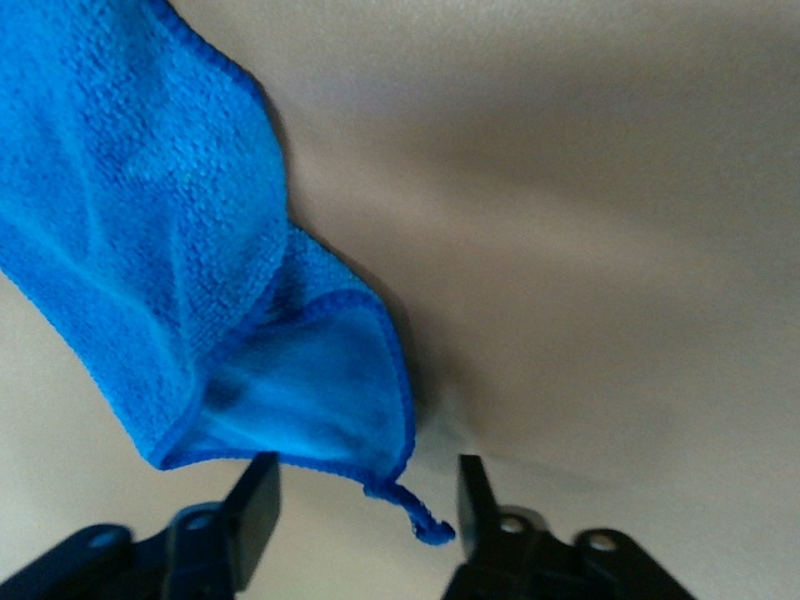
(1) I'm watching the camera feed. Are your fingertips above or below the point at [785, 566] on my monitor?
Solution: above
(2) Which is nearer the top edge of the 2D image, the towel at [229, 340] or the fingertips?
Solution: the towel at [229, 340]
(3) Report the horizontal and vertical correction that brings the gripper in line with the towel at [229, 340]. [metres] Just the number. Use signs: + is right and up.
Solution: [-0.037, +0.053]
